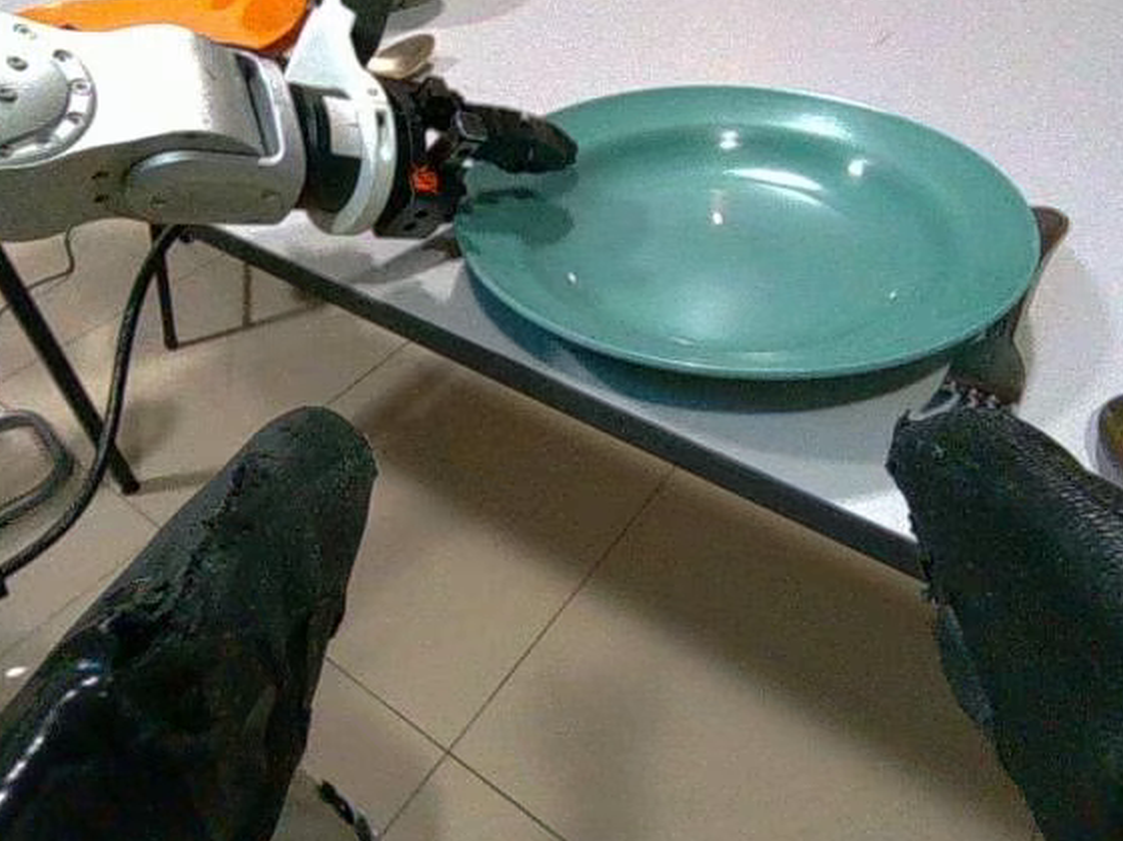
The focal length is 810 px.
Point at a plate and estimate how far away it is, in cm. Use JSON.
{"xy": [731, 233], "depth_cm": 36.1}
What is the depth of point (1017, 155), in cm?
40.7
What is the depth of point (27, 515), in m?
1.073
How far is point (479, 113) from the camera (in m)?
0.329
